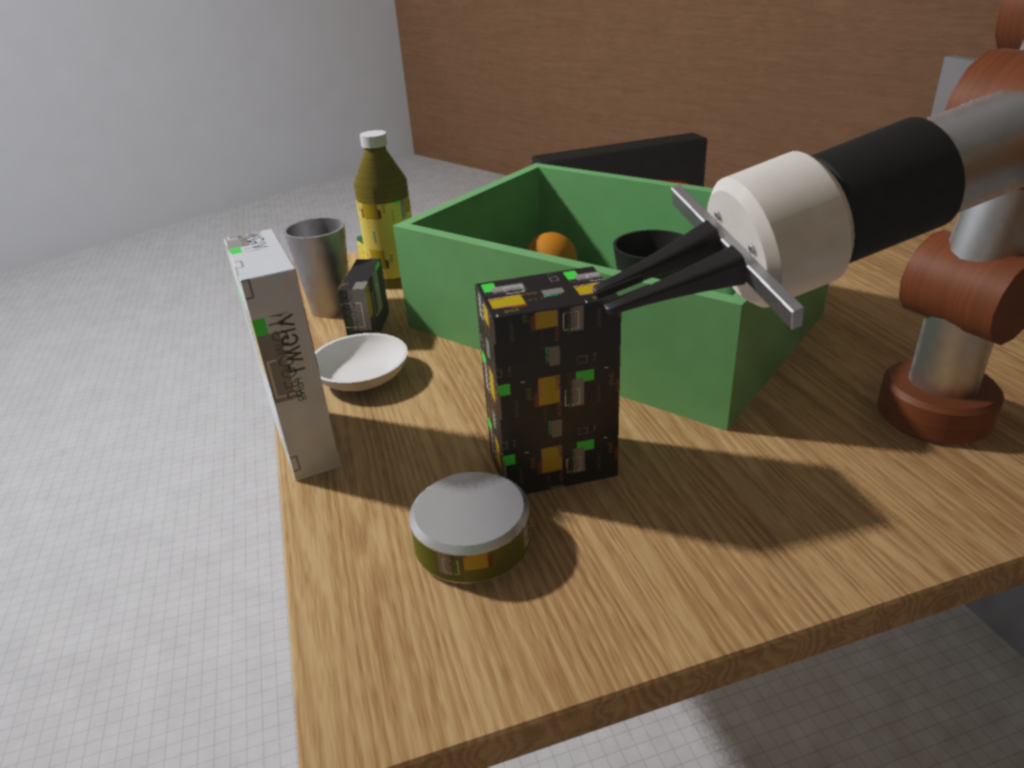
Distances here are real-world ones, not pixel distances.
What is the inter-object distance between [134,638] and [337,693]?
125.0 cm

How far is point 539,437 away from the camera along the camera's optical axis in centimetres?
54.6

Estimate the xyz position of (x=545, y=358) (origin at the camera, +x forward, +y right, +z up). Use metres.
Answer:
(0.512, 0.024, 0.018)

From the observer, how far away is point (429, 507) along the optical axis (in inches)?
20.23

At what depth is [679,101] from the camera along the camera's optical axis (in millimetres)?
3087

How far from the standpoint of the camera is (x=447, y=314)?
780mm

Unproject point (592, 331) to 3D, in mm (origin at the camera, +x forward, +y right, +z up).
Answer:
(510, 56, 37)

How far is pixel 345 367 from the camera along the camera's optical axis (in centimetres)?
75.2

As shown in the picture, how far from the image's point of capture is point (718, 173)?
10.155 feet

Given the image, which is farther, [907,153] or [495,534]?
[495,534]

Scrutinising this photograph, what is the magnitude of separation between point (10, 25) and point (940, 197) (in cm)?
368.3

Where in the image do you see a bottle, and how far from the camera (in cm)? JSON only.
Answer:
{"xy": [381, 204], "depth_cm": 86.4}

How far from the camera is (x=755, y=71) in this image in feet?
9.197

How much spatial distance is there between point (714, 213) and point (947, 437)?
13.60 inches

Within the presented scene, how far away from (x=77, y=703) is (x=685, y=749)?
3.563 feet

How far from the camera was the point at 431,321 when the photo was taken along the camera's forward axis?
2.629ft

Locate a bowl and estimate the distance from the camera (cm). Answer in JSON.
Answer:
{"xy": [360, 361], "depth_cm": 76.1}

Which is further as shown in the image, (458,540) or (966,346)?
(966,346)

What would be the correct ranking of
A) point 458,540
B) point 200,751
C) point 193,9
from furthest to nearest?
point 193,9 > point 200,751 > point 458,540
